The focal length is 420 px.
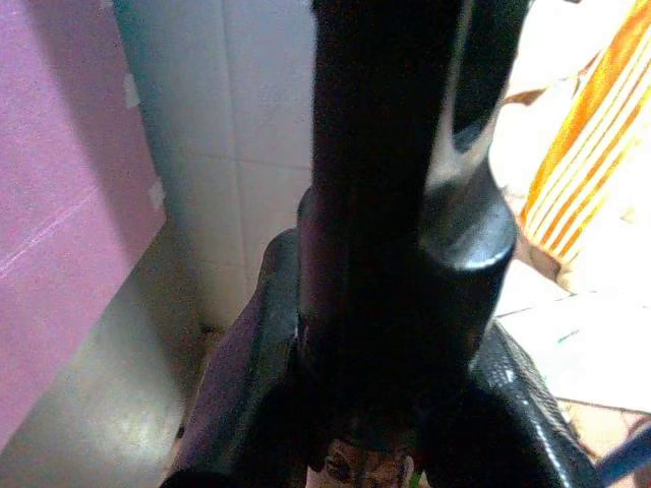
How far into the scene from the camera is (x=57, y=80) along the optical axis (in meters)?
0.405

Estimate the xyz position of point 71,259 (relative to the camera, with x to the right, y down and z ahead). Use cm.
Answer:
(-28.0, 1.8, 44.8)

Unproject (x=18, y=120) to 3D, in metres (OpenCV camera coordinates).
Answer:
(-0.274, -0.109, 0.364)

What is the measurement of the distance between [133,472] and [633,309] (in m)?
1.305

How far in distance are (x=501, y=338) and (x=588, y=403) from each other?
1.114 metres

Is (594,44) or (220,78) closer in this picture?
(220,78)

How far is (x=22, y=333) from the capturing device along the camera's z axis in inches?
15.27

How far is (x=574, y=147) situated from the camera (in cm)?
107.8

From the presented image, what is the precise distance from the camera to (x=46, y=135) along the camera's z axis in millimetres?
396

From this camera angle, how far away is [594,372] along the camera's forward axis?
100.7 cm

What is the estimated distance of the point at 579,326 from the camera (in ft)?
3.654

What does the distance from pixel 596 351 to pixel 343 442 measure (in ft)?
4.039

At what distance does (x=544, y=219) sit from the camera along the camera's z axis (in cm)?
119.0

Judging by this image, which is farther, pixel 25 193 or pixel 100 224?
pixel 100 224

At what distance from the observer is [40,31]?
0.380 meters

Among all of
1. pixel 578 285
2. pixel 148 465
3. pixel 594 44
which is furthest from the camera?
pixel 578 285

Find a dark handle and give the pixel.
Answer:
(388, 203)

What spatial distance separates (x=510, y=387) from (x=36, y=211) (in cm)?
45.4
